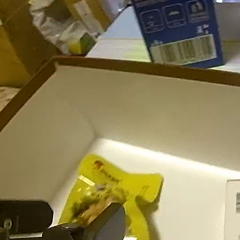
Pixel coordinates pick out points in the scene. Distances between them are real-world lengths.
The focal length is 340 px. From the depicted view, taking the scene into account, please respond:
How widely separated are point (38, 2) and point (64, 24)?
0.105 meters

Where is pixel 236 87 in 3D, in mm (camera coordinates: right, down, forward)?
(81, -23, 228)

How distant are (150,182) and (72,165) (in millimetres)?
96

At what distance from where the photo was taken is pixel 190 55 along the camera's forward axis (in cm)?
40.3

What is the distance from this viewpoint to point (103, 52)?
0.517 metres

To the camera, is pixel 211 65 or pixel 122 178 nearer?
pixel 122 178

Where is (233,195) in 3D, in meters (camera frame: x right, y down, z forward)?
(0.084, 0.057, 0.243)

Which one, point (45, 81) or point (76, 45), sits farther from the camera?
point (76, 45)

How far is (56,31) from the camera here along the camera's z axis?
99.4 centimetres

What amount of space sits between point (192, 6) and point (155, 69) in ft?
0.452

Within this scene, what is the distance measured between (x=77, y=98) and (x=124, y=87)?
0.241 ft

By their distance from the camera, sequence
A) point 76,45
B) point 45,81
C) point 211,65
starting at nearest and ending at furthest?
point 45,81, point 211,65, point 76,45

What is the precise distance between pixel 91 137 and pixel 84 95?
0.214ft

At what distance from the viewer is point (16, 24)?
100.0 cm

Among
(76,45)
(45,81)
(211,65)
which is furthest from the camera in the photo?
(76,45)

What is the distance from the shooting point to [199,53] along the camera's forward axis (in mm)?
401

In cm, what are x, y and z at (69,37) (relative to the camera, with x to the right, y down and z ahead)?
(-15.4, -23.9, 97.4)

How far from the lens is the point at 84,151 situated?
379 mm

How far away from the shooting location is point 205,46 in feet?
1.291

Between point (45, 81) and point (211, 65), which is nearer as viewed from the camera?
point (45, 81)

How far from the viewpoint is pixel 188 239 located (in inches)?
10.66

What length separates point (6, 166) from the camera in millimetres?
298

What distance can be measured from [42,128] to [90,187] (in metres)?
0.074
